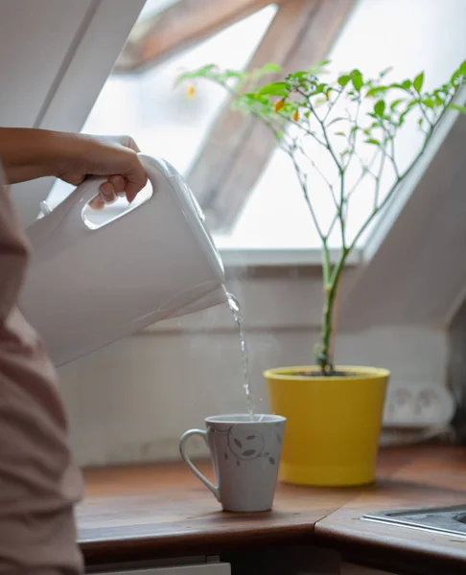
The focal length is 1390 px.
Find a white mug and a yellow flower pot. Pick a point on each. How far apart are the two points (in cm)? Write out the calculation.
White mug: at (241, 459), depth ≈ 152.7 cm
Yellow flower pot: at (329, 424), depth ≈ 168.3 cm
Offset in the image plane ≈ 11.0 cm
Depth offset = 168.3 - 152.7 = 15.6 cm
Total distance = √(offset in the image plane² + depth offset²) = √(11.0² + 15.6²) = 19.1 cm
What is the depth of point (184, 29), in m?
1.988
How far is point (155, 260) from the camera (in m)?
1.421
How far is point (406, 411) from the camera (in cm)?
202.0
